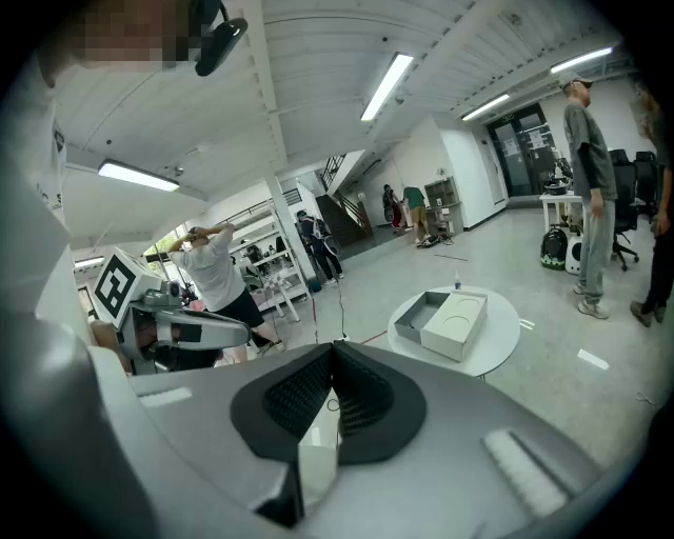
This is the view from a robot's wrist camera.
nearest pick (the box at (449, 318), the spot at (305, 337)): box at (449, 318)
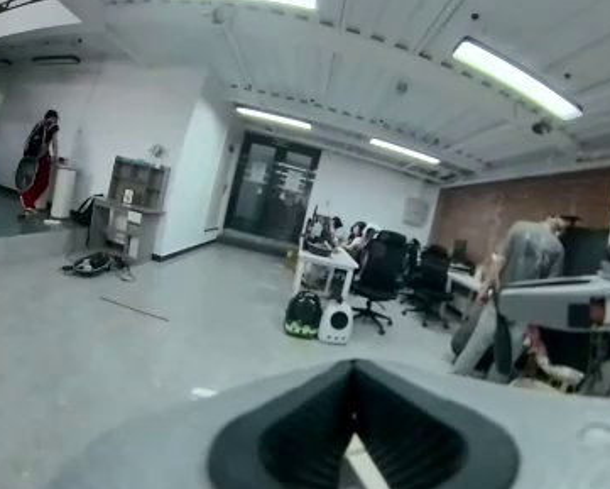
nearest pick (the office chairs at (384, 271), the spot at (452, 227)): office chairs at (384, 271)
